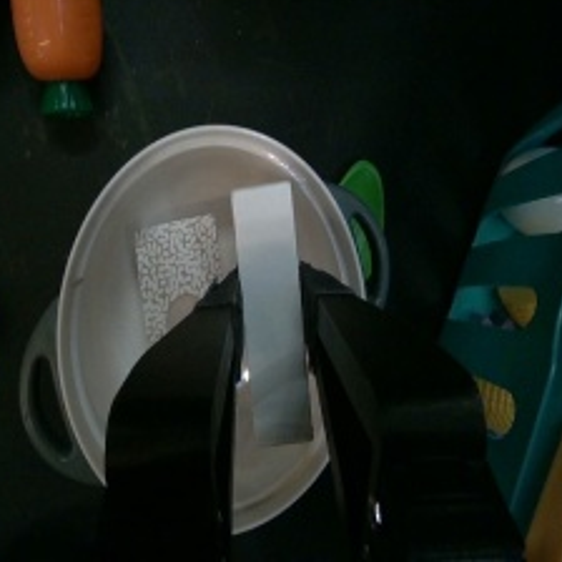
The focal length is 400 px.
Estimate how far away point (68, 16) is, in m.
0.153
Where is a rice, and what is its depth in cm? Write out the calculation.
Location: (176, 269)
Endpoints: (138, 284), (220, 271)
Size in pixels = sqrt((220 - 138)^2 + (284 - 271)^2) = 83 px
Actual size: about 3.4 cm
Distance = focal length * actual size / size in pixels = 400 * 3.4 / 83 = 16.4 cm
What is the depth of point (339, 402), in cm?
11.3
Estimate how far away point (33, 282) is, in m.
0.172
